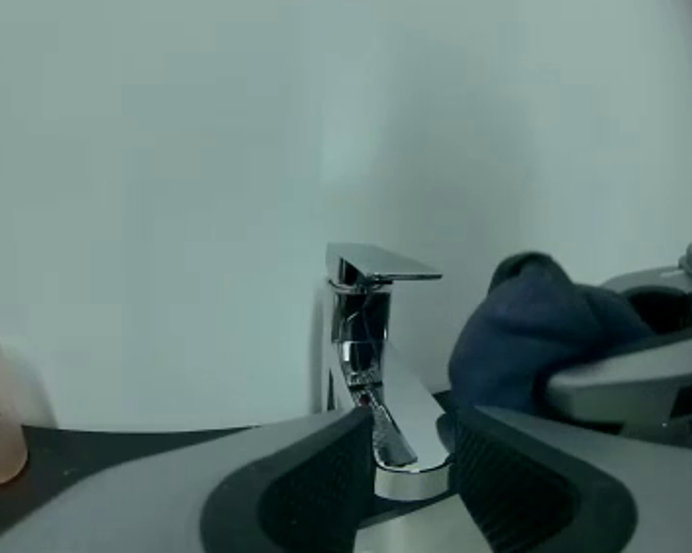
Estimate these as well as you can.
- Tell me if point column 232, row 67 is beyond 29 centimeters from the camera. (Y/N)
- N
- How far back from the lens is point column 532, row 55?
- roughly 26.2 centimeters
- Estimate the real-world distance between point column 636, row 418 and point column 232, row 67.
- roughly 31.7 centimeters
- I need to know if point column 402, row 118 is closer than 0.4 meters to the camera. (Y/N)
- Y
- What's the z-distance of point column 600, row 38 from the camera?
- roughly 28.5 centimeters
